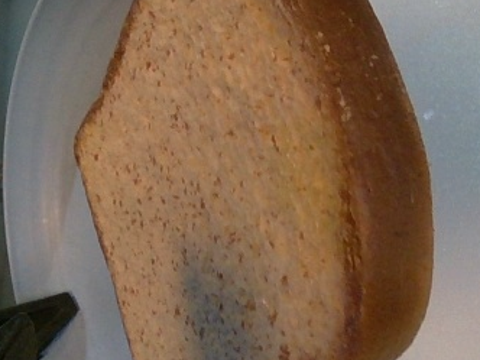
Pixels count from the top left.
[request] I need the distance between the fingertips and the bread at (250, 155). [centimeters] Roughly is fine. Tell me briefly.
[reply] It's 3 cm.
